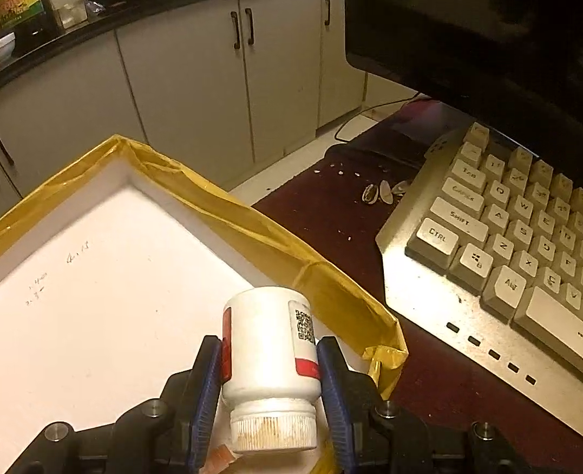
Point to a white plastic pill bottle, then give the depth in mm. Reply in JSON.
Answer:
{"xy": [270, 357], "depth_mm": 101}

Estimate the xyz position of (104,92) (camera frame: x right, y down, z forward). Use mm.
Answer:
(-451, -365, 670)

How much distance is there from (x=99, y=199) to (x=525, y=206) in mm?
275

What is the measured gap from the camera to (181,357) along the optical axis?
5.51 inches

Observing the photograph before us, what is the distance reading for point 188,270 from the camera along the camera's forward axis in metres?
0.171

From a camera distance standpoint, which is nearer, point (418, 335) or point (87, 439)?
point (87, 439)

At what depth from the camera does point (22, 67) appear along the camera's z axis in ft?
1.549

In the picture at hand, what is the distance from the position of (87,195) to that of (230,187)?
103.7 cm

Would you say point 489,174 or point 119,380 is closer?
point 119,380

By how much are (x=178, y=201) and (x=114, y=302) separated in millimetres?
68

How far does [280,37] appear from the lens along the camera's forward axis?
0.970 meters

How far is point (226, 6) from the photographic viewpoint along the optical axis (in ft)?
2.510

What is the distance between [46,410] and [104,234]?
0.374ft

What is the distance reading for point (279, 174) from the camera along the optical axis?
1.294 m

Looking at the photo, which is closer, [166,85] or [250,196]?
[166,85]

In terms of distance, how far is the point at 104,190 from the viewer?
8.05 inches

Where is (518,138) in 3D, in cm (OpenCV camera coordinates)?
(15.8, -7.0, 18.4)

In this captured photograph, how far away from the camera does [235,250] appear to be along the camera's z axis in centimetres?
16.5
